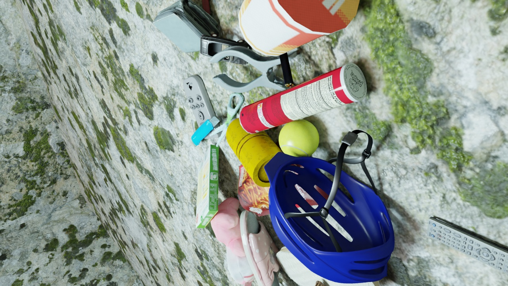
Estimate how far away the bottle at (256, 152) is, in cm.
66.7
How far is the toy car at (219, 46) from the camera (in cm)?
65.3
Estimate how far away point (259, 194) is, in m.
0.681
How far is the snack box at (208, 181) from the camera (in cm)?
88.6
